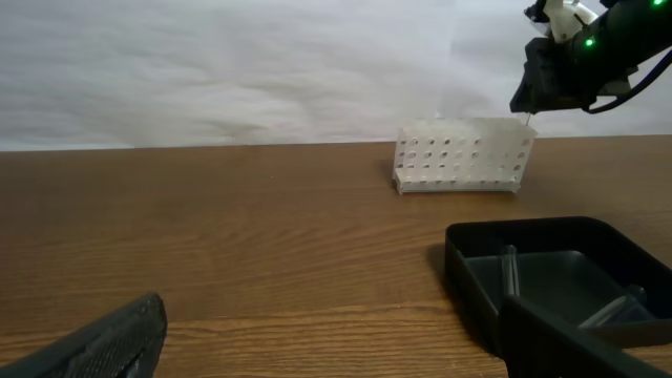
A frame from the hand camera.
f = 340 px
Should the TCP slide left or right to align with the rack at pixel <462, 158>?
Right.

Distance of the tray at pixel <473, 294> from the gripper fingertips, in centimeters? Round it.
24 cm.

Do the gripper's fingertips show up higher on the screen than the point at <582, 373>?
Yes.

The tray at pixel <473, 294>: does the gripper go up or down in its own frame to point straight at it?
Down.

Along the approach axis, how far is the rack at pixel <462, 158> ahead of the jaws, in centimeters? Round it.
37 cm.

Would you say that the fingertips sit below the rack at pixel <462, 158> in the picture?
Yes.

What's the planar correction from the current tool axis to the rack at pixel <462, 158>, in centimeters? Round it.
Right: 17 cm, down: 9 cm.

